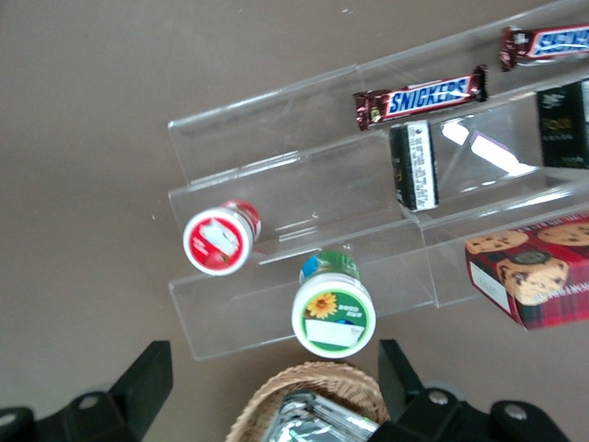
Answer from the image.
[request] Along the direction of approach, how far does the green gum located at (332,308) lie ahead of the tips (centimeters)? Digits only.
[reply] 7.2
